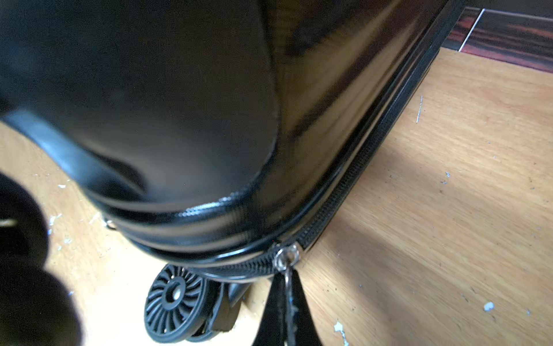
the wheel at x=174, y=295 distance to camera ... 128 millimetres.
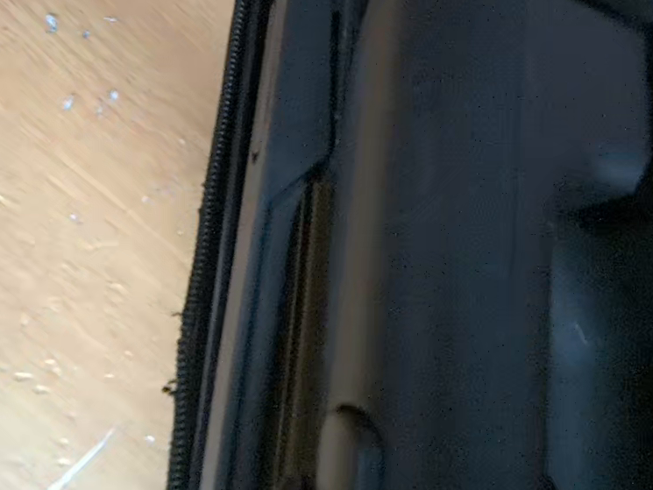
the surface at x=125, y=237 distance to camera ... 262 millimetres.
